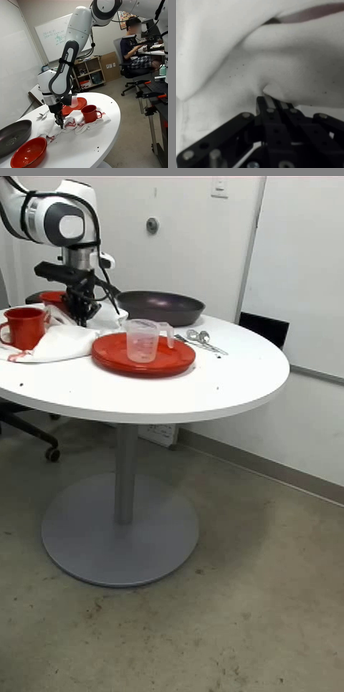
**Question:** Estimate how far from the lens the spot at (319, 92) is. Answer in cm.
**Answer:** About 14.4 centimeters

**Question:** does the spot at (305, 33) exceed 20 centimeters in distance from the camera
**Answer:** No

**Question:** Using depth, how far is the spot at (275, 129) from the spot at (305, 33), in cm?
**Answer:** About 7.3 centimeters

